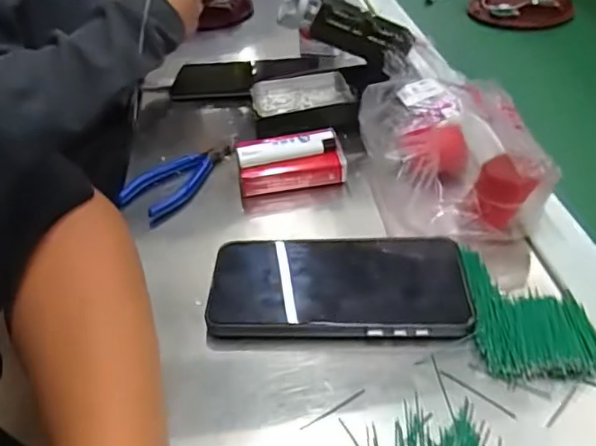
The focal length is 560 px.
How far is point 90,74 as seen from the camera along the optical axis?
0.500 m

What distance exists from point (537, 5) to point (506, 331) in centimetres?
49.6

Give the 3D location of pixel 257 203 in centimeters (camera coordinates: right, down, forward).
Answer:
(-3.4, -1.6, 46.8)

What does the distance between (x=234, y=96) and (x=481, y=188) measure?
0.976 feet

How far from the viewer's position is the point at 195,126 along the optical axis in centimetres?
58.9

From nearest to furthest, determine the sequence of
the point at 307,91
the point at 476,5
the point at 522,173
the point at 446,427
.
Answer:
the point at 446,427 < the point at 522,173 < the point at 307,91 < the point at 476,5

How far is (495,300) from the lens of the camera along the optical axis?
0.353 metres

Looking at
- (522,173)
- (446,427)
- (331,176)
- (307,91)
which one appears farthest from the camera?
(307,91)

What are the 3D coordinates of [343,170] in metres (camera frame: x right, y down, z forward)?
(0.037, -0.044, 0.464)

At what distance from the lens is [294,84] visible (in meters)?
0.576

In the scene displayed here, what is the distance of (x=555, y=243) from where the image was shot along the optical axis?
0.397 metres

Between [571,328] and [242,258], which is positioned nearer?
[571,328]

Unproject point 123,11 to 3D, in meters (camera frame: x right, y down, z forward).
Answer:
(-0.178, -0.215, 0.553)

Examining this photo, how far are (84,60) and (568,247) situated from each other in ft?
1.418

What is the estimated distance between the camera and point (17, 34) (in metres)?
0.503

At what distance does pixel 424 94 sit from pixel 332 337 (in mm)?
198

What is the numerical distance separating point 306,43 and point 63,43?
27.9 centimetres

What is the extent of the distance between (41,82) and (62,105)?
0.109ft

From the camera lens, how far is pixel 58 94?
49.3cm

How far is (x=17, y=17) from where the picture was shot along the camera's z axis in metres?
0.500

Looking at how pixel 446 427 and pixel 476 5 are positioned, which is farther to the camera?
pixel 476 5

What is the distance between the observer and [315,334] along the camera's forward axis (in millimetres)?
347

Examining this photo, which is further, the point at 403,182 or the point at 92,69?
the point at 92,69
